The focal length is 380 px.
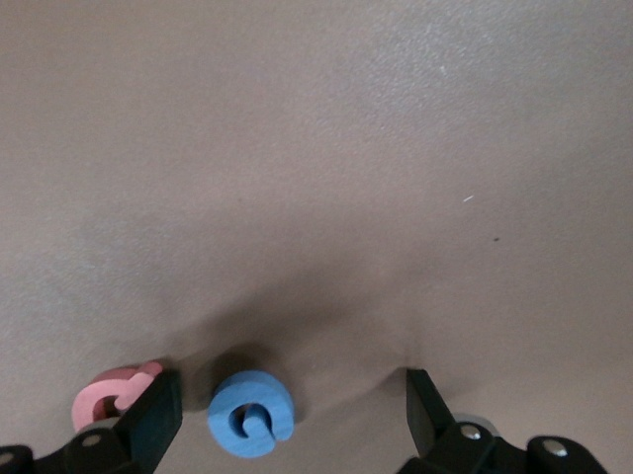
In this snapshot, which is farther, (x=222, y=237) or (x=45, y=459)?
(x=222, y=237)

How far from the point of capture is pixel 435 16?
0.128 metres

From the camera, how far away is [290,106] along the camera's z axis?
0.133 m

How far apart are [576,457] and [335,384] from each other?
0.262ft

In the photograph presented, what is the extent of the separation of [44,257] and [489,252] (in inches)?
6.50

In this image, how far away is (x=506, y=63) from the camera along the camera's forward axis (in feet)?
0.429

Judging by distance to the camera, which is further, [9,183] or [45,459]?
[9,183]

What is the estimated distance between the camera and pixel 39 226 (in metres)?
0.139

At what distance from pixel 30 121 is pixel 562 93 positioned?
18.7 centimetres

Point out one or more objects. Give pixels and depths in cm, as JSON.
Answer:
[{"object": "small blue letter", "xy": [249, 413], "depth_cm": 14.1}]

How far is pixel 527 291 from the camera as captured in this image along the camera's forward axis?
0.469 ft

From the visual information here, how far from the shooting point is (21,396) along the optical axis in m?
0.150

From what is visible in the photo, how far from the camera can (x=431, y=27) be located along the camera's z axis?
129mm

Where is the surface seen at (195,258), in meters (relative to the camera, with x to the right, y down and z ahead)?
(-0.046, 0.007, 0.141)

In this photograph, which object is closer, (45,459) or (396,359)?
(45,459)

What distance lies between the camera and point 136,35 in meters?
0.129

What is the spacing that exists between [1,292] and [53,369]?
0.116 ft

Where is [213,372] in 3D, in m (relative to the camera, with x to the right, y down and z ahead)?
(-0.041, 0.052, 0.148)
